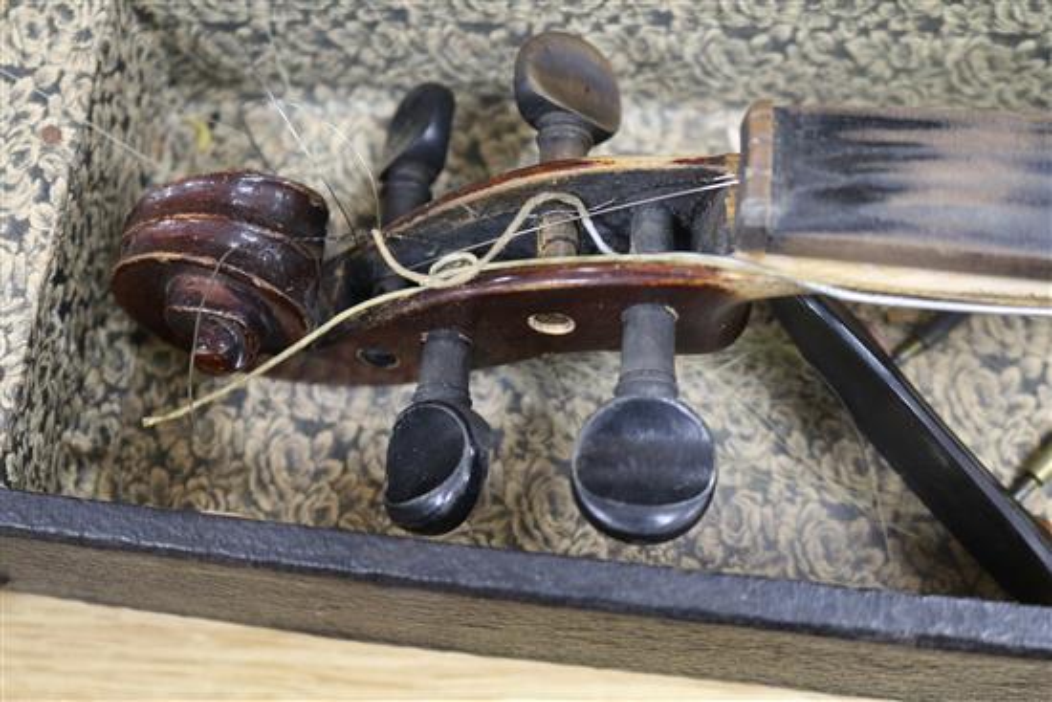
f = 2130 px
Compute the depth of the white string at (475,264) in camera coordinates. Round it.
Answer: 0.36 meters.
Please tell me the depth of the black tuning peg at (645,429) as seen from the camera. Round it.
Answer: 0.34 meters.
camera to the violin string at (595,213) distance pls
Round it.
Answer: 0.36 meters.
